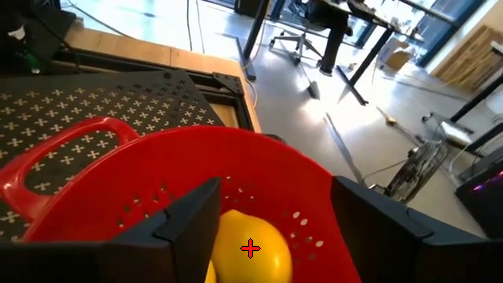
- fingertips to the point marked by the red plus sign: 3.9 cm
